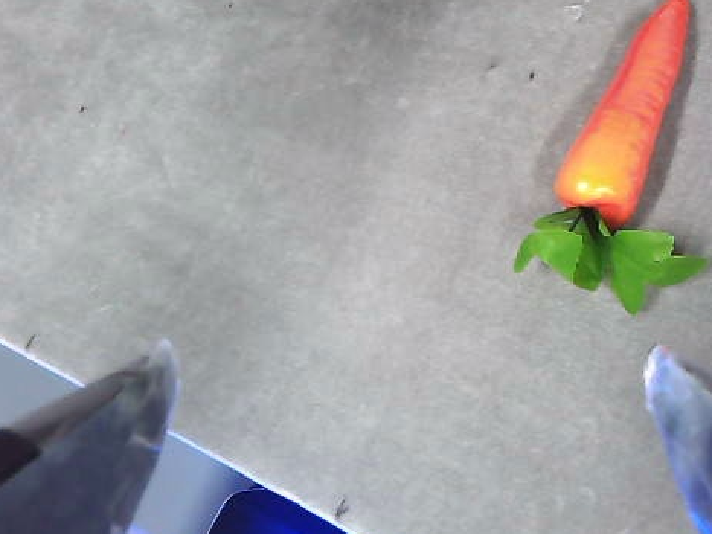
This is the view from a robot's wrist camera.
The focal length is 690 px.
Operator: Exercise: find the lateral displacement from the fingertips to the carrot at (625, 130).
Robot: 9.9cm right
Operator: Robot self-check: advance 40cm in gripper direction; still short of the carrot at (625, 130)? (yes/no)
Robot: No
